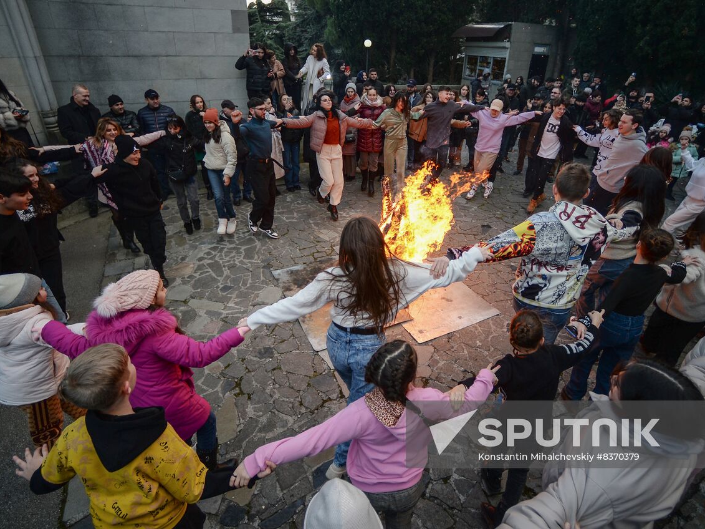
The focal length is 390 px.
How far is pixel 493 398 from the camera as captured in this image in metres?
4.41

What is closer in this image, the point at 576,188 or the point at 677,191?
the point at 576,188

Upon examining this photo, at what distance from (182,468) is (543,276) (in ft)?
10.4

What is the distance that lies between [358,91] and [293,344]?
10.7 m

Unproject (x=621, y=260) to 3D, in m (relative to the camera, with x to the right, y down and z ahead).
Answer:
(3.08, -0.05, 4.34)

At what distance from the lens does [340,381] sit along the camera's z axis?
4672mm

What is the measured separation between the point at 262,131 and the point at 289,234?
6.61ft

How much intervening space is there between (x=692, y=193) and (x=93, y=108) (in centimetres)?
1128

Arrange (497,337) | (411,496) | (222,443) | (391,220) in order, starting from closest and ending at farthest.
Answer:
(411,496)
(222,443)
(497,337)
(391,220)

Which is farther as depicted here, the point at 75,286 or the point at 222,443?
the point at 75,286

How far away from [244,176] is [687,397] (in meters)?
9.50

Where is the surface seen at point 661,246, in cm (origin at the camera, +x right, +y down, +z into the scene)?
(272, -16, 331)

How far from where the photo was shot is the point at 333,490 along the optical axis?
5.70ft

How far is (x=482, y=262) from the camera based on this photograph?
3303 mm

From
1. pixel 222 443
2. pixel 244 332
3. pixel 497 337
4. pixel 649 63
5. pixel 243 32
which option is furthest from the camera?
pixel 649 63

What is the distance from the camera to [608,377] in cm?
407

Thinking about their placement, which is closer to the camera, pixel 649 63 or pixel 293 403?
pixel 293 403

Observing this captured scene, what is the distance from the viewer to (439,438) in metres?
3.37

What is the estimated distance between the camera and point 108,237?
26.7ft

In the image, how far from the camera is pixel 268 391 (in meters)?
4.57

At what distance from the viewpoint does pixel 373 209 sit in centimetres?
931

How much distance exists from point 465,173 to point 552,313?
28.4ft

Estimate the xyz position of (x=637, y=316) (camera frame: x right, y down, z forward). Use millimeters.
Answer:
(2740, 501, 3637)
